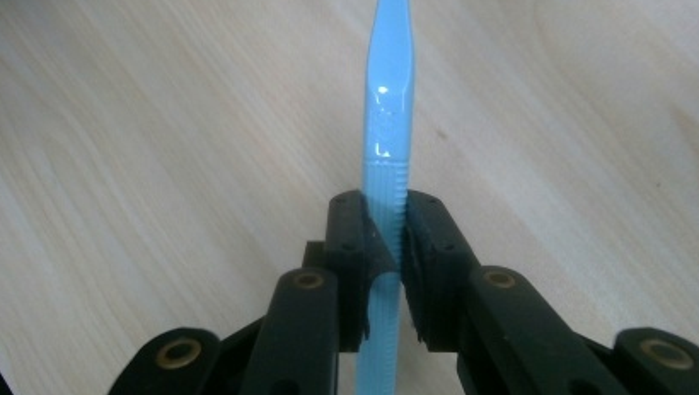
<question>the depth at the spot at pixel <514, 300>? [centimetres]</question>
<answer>6.2 cm or so.</answer>
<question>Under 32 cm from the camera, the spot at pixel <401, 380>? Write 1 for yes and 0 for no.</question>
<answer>1</answer>
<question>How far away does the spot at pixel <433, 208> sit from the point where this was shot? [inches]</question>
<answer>That's 3.4 in.</answer>
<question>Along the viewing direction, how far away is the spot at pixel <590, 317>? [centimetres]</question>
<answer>Estimated at 13.0 cm.</answer>
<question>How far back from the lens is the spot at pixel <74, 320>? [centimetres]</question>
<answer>About 14.4 cm from the camera.</answer>
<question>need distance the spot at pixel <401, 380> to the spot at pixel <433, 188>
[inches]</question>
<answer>Roughly 2.8 in.</answer>
